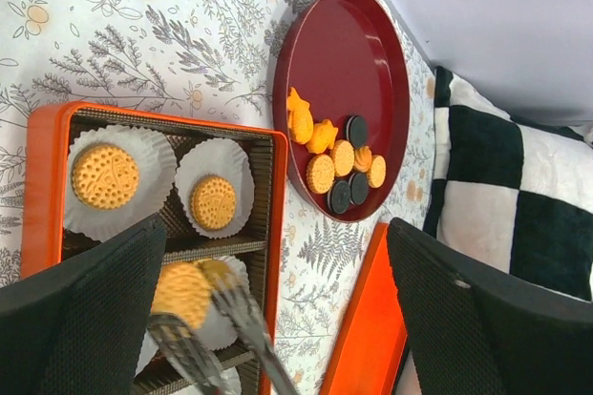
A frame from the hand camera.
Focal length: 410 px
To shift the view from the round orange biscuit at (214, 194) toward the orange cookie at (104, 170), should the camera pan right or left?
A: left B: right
A
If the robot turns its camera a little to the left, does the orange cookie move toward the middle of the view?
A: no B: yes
B
